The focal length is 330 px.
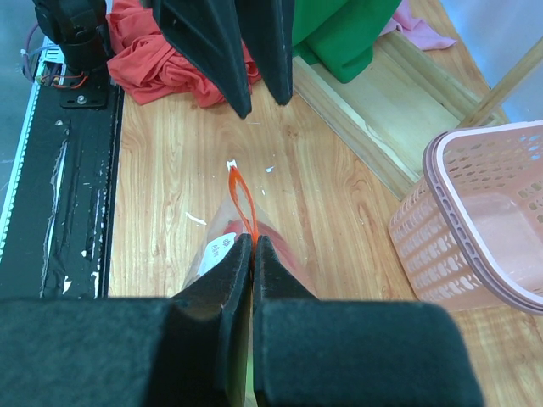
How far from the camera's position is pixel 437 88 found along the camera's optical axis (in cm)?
61.5

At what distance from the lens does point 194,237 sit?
17.83 inches

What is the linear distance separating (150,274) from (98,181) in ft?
0.530

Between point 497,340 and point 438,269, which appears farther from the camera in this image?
point 497,340

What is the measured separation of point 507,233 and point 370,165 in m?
0.234

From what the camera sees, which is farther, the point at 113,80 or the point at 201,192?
the point at 113,80

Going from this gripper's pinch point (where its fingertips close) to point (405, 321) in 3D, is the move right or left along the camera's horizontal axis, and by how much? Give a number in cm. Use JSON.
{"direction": "right", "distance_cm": 2.0}

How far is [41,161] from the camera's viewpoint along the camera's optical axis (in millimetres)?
474

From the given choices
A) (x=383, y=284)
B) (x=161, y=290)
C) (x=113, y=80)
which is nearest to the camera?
(x=161, y=290)

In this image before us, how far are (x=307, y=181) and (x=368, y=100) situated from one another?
0.218 m

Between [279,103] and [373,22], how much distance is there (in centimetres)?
46.3

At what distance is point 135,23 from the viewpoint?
56.3cm

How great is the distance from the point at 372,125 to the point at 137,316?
599mm

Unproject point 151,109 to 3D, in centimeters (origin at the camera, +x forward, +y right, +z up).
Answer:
(54.5, -19.5, 15.2)

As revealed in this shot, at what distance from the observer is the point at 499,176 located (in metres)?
0.489

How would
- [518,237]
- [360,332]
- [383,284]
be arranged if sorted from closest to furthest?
[360,332] → [383,284] → [518,237]

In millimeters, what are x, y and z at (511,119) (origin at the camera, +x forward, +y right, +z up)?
(642, 476, 160)

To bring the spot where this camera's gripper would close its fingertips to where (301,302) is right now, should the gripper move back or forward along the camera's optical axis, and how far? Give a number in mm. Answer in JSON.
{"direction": "back", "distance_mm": 115}

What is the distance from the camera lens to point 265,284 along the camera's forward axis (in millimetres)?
90

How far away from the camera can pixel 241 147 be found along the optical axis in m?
0.530

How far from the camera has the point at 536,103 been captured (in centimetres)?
59.7

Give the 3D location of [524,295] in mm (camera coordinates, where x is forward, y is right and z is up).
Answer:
(279, 218, -80)

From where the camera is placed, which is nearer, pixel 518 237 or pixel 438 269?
pixel 438 269

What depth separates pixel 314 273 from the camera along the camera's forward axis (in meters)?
0.450

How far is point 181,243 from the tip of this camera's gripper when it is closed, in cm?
32.0

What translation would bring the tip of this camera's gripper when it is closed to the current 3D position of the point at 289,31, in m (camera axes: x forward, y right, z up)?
(0.047, 0.019, 0.121)

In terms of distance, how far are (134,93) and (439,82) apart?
54.2 cm
